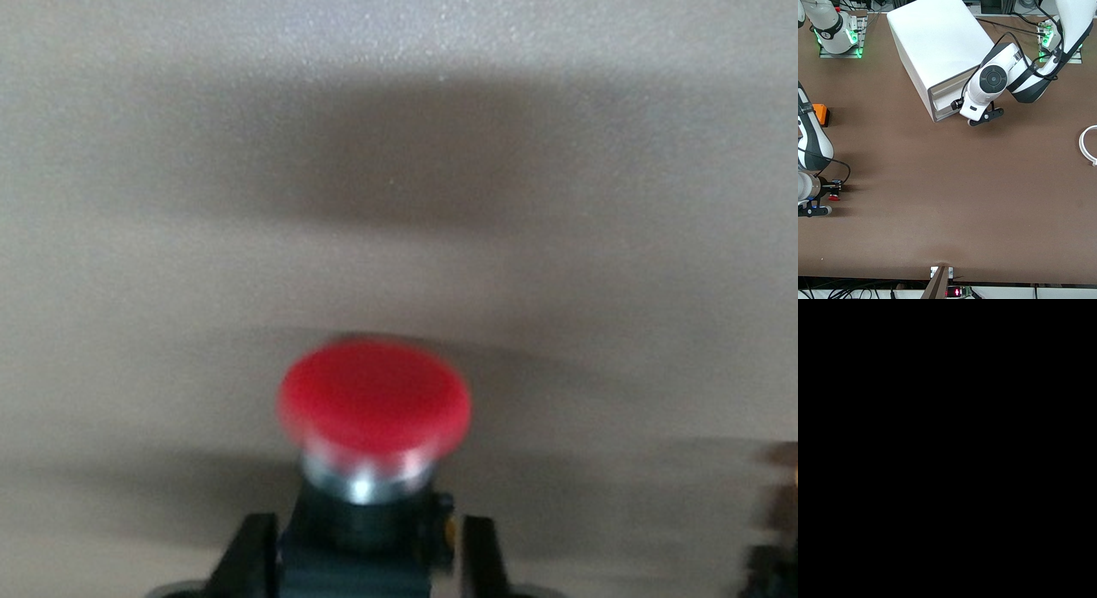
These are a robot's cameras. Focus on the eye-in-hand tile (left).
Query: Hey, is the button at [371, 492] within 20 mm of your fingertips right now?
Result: No
